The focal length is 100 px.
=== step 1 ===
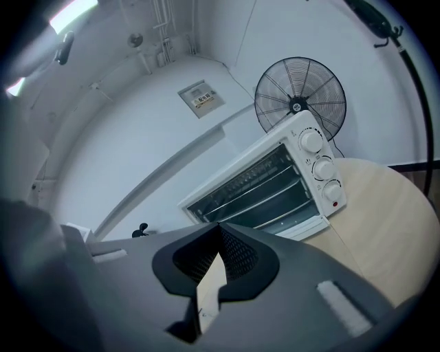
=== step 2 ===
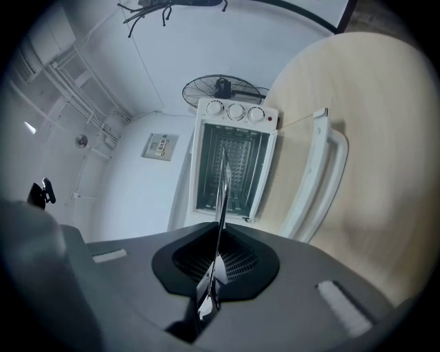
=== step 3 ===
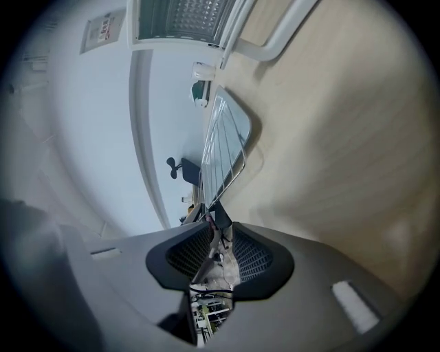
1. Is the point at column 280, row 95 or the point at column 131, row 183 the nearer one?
The point at column 280, row 95
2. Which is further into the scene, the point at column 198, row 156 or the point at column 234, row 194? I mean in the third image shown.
The point at column 198, row 156
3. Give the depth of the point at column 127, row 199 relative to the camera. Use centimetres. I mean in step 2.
114.0 cm
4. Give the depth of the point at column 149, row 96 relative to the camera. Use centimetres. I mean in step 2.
122.9 cm
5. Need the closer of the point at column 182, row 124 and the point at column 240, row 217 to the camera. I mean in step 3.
The point at column 240, row 217
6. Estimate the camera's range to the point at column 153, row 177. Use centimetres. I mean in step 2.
125.9 cm
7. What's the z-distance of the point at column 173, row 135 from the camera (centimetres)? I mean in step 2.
147.1 cm
